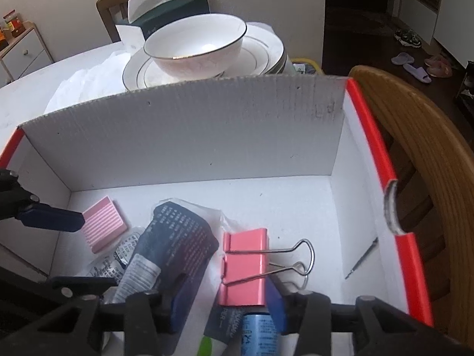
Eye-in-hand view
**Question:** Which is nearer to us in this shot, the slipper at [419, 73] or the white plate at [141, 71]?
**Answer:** From the camera's viewpoint, the closer of the slipper at [419, 73] and the white plate at [141, 71] is the white plate.

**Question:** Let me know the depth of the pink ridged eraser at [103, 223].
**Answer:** The z-distance from the camera to the pink ridged eraser at [103, 223] is 26.0 cm.

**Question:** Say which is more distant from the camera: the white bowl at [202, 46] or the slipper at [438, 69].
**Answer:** Comparing the white bowl at [202, 46] with the slipper at [438, 69], the object at greater depth is the slipper.

